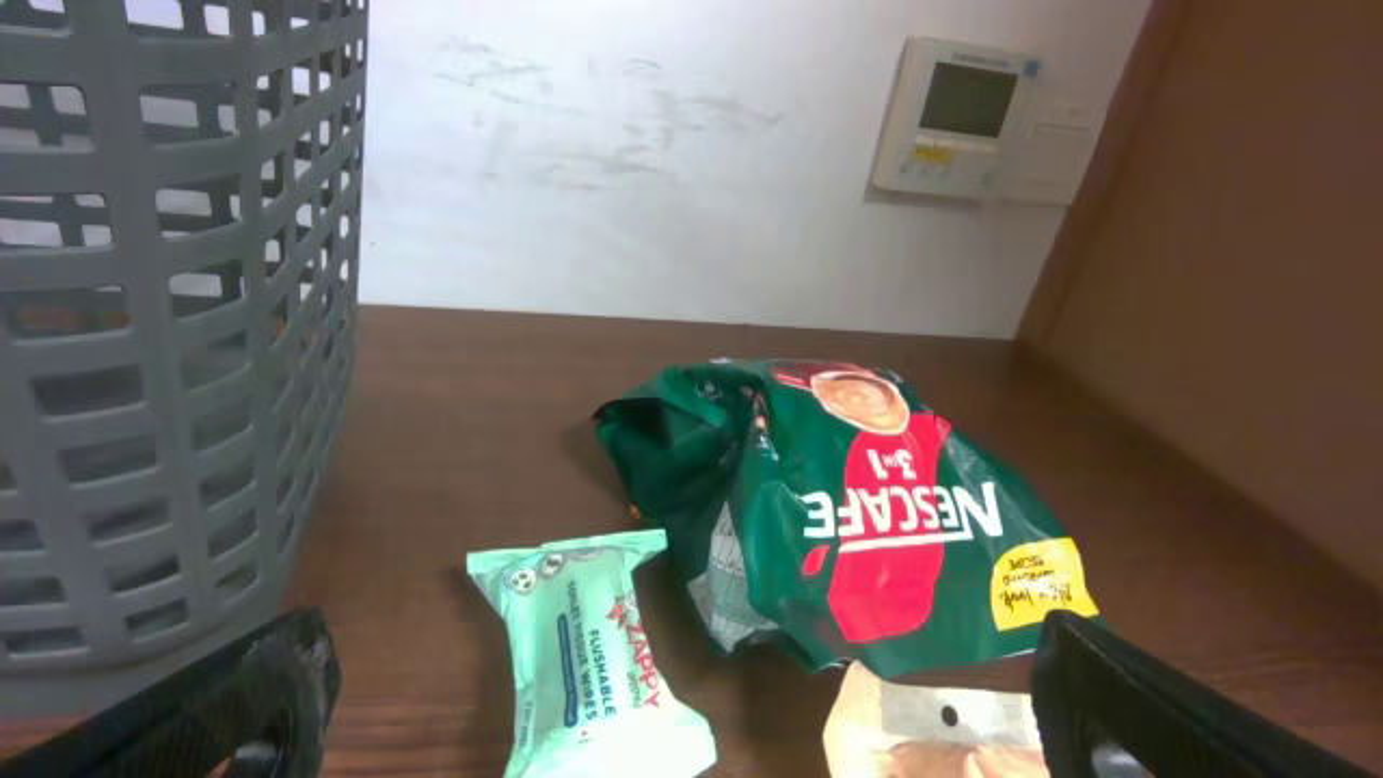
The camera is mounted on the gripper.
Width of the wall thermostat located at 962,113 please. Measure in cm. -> Edge to edge, the wall thermostat located at 962,113 spans 12.3cm.
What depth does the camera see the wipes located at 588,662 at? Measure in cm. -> The range from the camera to the wipes located at 588,662 is 24.5cm.
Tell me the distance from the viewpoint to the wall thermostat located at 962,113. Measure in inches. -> The wall thermostat located at 962,113 lies at roughly 23.5in from the camera.
